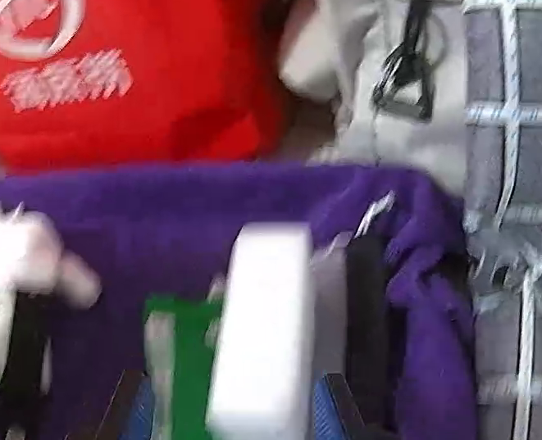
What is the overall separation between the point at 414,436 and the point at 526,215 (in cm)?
9.8

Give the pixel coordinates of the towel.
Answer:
(139, 225)

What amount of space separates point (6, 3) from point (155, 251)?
17.8 centimetres

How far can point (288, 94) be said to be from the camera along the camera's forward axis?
34.6 cm

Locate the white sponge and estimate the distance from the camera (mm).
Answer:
[264,341], 173 mm

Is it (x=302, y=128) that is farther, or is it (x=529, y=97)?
(x=302, y=128)

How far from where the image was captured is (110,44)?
265mm

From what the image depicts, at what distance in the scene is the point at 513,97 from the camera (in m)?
0.169

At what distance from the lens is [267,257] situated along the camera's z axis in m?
0.196

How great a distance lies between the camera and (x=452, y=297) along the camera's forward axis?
0.205 metres

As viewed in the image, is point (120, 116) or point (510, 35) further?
point (120, 116)

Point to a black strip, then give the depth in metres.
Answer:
(366, 307), 0.223 metres

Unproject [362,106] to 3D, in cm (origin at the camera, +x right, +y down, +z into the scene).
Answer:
(5.0, -6.2, 26.9)

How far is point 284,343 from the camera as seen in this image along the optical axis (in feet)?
0.559

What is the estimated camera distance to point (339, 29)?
0.257 m

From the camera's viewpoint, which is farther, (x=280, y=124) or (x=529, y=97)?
(x=280, y=124)

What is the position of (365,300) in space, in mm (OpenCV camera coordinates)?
(43, 36, 226)

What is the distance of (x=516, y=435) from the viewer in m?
0.156

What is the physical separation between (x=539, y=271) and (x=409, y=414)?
3.05 inches

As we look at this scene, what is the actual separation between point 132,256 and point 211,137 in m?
0.088
